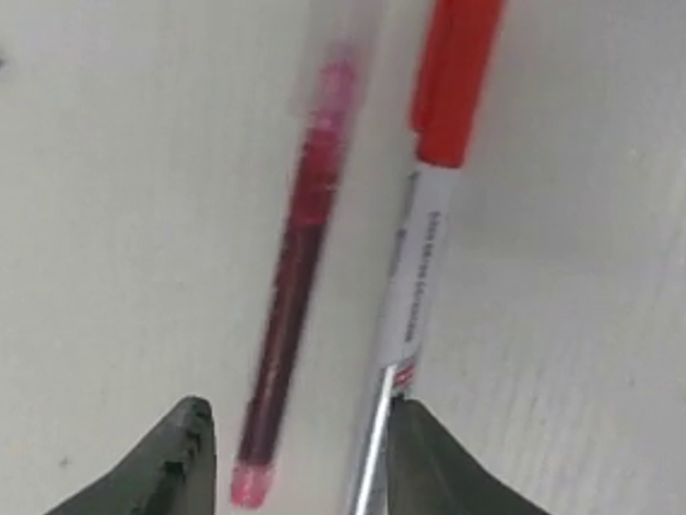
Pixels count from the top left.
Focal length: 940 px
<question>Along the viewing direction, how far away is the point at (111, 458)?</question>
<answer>approximately 249 mm</answer>
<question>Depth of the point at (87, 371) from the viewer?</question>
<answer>approximately 245 mm</answer>
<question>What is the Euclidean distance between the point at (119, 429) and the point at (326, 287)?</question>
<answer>approximately 72 mm</answer>
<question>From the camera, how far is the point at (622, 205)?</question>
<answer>approximately 202 mm</answer>
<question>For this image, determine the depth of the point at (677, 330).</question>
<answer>approximately 204 mm</answer>
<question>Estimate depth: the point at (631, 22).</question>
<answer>approximately 194 mm</answer>
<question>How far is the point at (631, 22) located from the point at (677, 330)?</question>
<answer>approximately 66 mm</answer>
